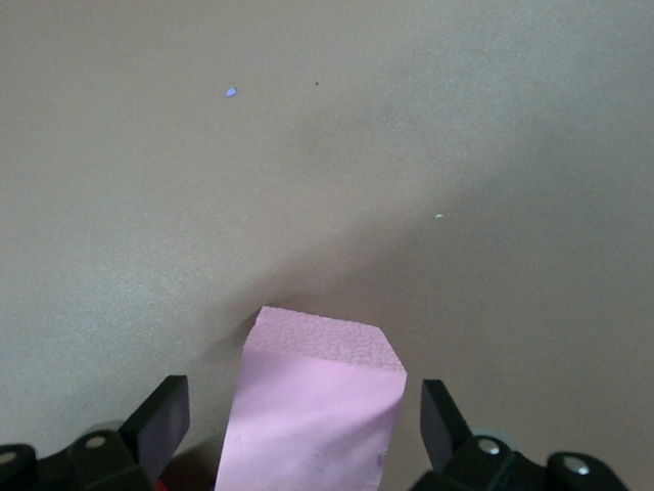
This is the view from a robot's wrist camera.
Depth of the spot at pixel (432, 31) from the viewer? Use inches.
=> Somewhere near 7.3 in.
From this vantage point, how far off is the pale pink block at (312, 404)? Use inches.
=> Roughly 5.4 in from the viewpoint.
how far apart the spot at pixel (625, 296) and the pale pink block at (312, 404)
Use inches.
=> Roughly 7.0 in in a straight line.
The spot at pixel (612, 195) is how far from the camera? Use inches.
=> Approximately 7.8 in.
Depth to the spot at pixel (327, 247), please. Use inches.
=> 7.6 in.
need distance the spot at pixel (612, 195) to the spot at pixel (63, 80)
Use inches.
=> Straight line: 10.6 in.
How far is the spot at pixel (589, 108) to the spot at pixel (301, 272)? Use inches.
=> Estimated: 6.4 in.
